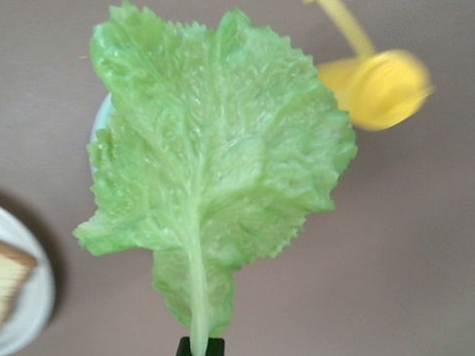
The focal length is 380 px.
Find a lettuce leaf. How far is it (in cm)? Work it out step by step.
Pixel: (211, 182)
Endpoints: (95, 254), (283, 36)
Apparent span = √((283 − 95)² + (254 − 36)²) = 288 px
True span ≈ 11.5 cm
Distance = focal length × true span ÷ apparent span = 380 × 11.5 ÷ 288 = 15.2 cm
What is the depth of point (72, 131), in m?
0.374
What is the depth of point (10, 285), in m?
0.393
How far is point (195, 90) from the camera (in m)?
0.143
